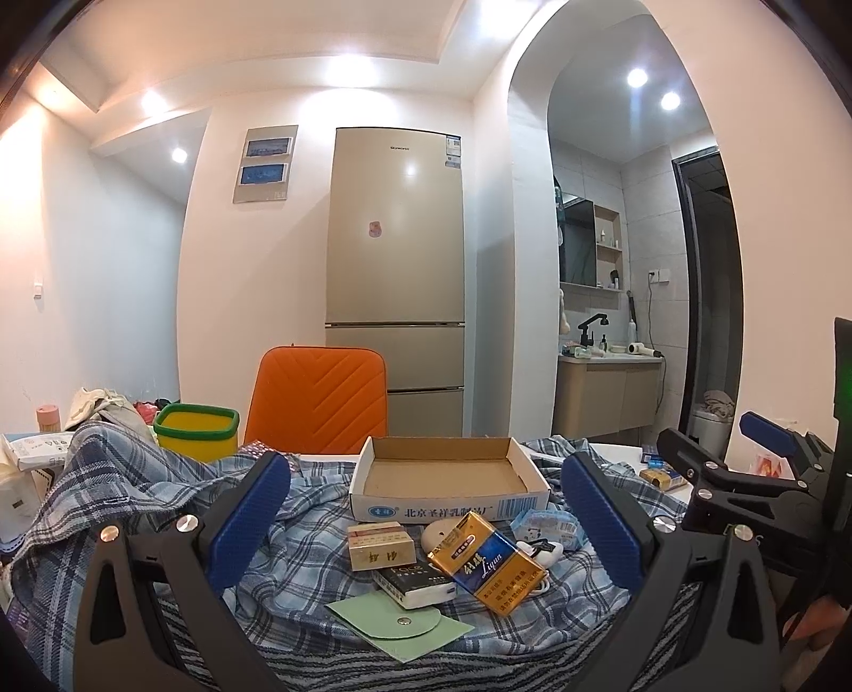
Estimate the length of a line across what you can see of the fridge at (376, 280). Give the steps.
True size ≈ 51.7 cm
Edges: (326, 280), (464, 282)
Size in the image = sqrt((464 - 326)^2 + (282 - 280)^2) = 138 px
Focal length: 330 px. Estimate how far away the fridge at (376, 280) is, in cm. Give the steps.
Depth = focal length * true size / size in the image = 330 * 51.7 / 138 = 123.6 cm
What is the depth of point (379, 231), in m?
1.140
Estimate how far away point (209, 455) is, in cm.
37.4
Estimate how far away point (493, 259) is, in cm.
156.7
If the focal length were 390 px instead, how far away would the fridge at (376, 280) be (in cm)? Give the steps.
Depth = focal length * true size / size in the image = 390 * 51.7 / 138 = 146.1 cm
